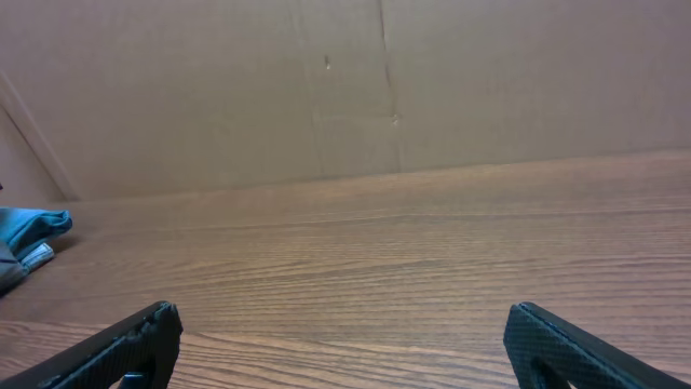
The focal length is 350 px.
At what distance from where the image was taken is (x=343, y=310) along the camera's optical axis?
359 millimetres

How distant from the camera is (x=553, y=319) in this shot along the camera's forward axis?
0.263 feet

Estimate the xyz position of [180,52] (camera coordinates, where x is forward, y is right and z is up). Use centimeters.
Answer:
(64.8, -30.1, 26.2)

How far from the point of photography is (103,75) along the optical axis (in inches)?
27.97

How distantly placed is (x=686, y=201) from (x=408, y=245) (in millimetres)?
320

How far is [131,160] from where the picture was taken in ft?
2.62

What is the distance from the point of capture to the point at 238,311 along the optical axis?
391 mm

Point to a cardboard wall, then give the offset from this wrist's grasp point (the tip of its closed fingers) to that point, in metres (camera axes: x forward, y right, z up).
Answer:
(346, 88), offset (0.514, 0.007, 0.217)

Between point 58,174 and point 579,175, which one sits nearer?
point 579,175

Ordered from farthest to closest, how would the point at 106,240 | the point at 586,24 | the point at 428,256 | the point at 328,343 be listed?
1. the point at 106,240
2. the point at 586,24
3. the point at 428,256
4. the point at 328,343

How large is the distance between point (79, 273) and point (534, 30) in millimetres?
783

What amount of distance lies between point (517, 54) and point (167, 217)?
0.67 m

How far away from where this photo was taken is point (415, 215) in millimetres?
497

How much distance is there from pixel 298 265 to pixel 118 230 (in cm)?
43.7

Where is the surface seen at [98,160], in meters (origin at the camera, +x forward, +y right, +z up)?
(0.823, -0.577, 0.077)

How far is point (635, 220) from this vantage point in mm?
387

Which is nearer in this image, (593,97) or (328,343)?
(328,343)

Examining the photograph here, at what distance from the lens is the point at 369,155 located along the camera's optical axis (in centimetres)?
65.4
